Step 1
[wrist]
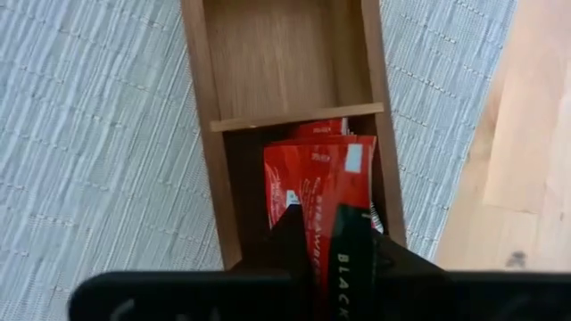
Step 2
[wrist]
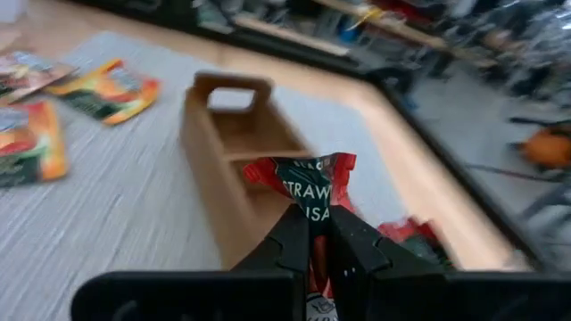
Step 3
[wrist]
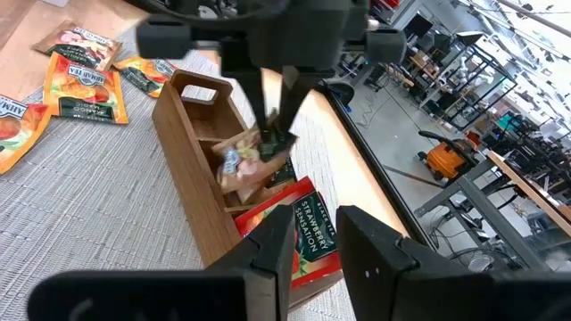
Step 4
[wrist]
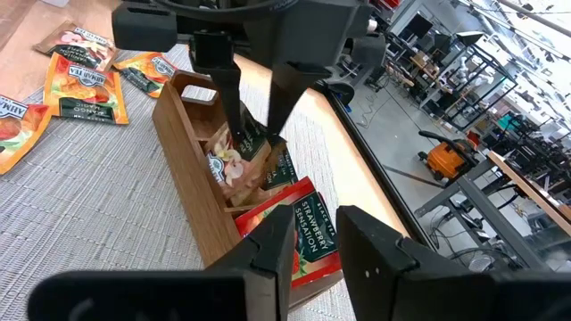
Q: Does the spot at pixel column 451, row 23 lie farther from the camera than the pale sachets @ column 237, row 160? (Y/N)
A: Y.
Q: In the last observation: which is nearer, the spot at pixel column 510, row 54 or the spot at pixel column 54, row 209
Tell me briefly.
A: Should be the spot at pixel column 54, row 209.
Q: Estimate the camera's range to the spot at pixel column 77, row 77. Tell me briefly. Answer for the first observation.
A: 13.7 centimeters, roughly.
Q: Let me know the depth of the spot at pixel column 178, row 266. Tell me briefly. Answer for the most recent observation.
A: Approximately 22.4 centimeters.
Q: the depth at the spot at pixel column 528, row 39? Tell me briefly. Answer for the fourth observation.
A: It's about 409.9 centimeters away.
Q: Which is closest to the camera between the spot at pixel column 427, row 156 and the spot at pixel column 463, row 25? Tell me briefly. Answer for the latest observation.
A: The spot at pixel column 427, row 156 sits closer.
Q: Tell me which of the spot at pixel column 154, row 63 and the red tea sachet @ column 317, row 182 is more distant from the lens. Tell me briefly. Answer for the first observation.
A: That would be the spot at pixel column 154, row 63.
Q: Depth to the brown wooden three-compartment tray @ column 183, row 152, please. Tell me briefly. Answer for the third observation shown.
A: 26.3 centimeters or so.
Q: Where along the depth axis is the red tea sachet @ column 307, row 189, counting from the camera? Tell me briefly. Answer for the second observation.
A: Looks like 9.8 centimeters.
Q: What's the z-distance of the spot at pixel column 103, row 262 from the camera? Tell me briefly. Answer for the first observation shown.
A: I'd estimate 14.4 centimeters.
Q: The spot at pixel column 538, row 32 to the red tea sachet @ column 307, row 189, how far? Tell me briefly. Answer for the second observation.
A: Looks like 534.3 centimeters.
